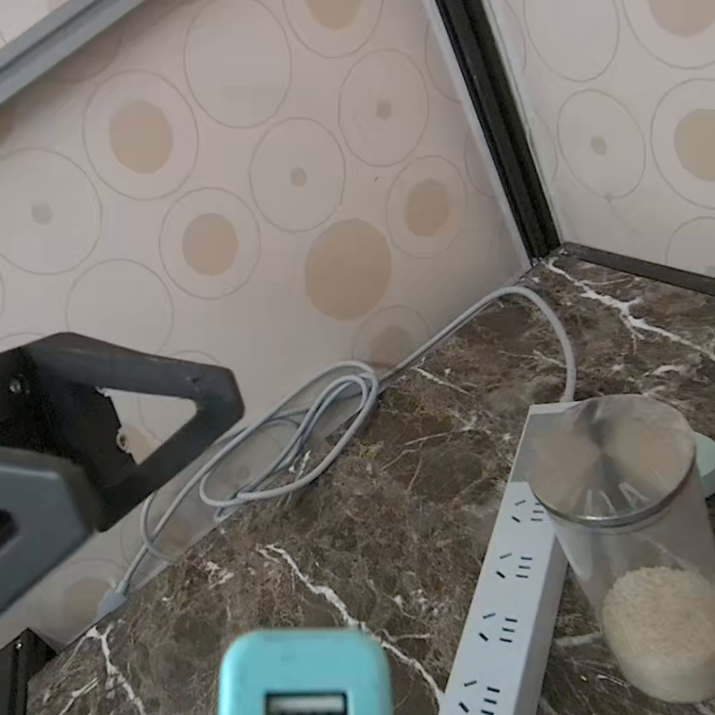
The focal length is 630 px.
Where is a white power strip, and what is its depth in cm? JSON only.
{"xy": [501, 660], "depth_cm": 37.0}
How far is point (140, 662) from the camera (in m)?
0.578
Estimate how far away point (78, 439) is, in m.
0.217
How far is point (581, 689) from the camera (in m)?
0.368
